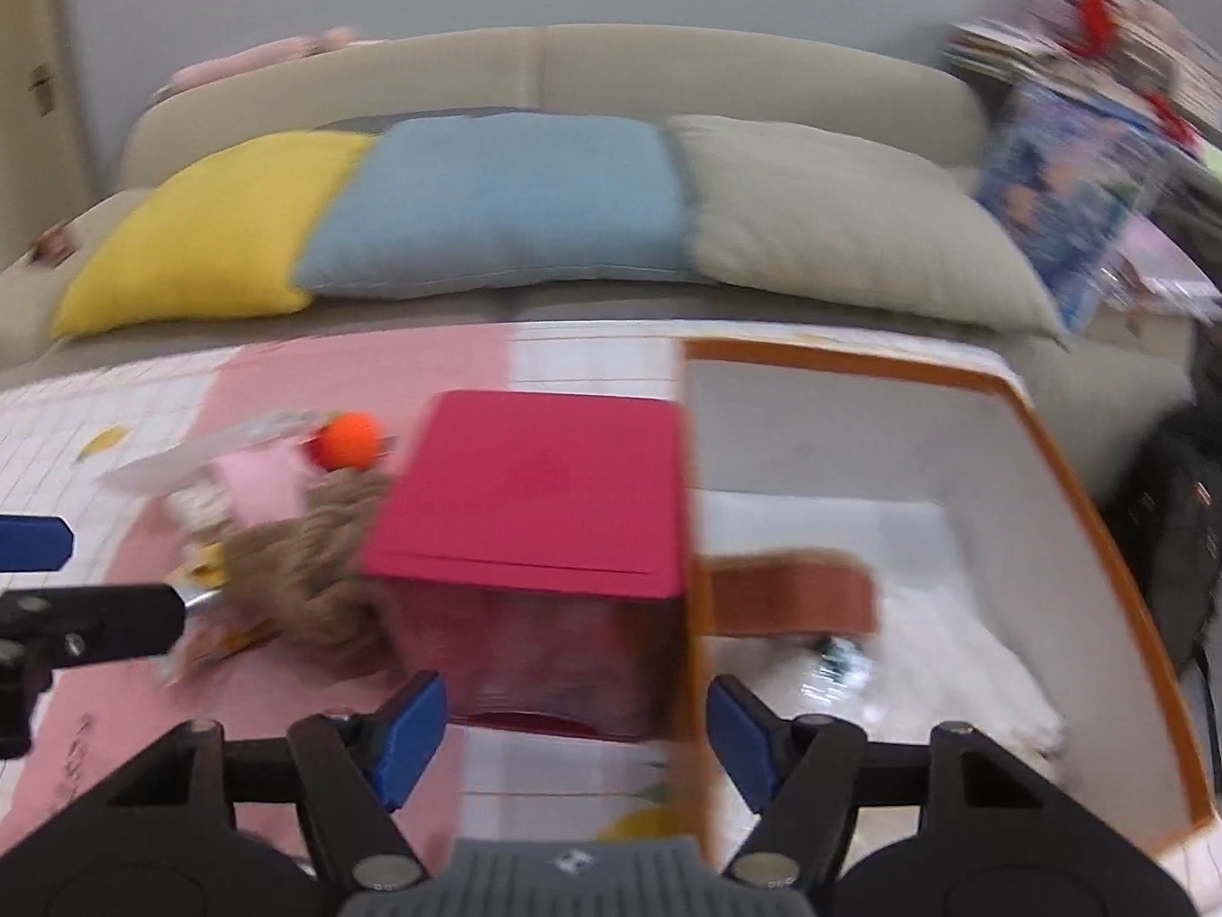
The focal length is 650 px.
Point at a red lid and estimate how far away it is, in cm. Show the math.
Position in the image: (518, 491)
Edges: (394, 485), (682, 500)
Apparent size = √((682 - 394)² + (500 - 485)²) = 288 px
True size ≈ 11.6 cm
Depth = focal length × true size / apparent size = 650 × 11.6 / 288 = 26.2 cm
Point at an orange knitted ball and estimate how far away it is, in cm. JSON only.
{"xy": [352, 440], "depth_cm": 42.0}
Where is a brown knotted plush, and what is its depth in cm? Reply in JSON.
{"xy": [289, 572], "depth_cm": 29.2}
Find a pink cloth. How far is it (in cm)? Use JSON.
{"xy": [107, 712], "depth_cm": 30.2}
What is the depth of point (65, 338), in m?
0.66
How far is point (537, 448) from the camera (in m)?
0.27
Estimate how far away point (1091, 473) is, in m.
0.70
